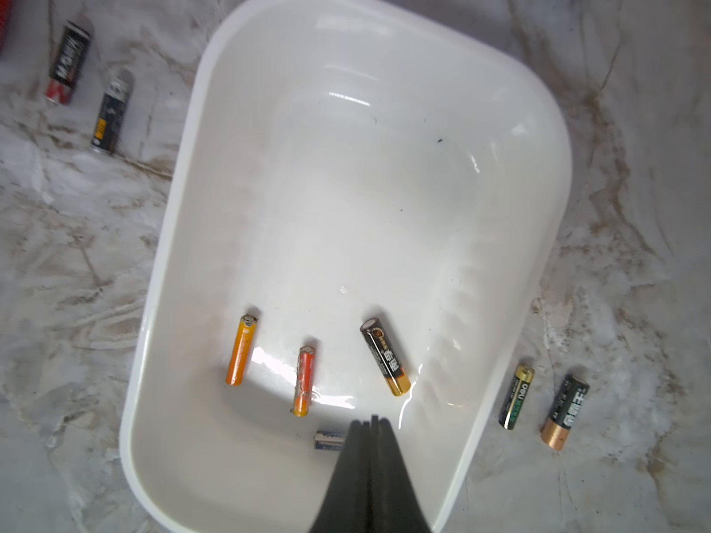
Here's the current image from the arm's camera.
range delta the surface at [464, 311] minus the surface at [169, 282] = 1.8 inches
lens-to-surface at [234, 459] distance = 8.1 inches
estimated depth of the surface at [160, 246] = 5.3 inches
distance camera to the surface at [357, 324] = 7.9 inches
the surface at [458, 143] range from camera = 7.1 inches
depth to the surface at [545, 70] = 7.1 inches
